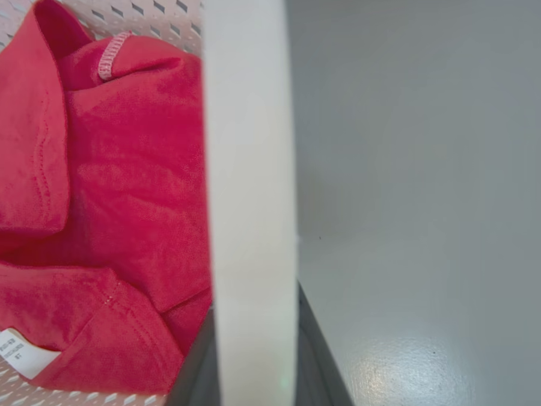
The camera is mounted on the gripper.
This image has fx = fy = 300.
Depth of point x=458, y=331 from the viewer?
~18.8 centimeters

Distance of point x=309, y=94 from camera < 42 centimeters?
Yes

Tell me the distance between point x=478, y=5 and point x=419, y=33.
~4.1 centimeters

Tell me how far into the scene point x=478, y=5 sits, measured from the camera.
~21.6 centimeters

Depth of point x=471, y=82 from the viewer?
~21.0 centimeters

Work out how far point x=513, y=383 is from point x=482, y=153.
~14.8 centimeters

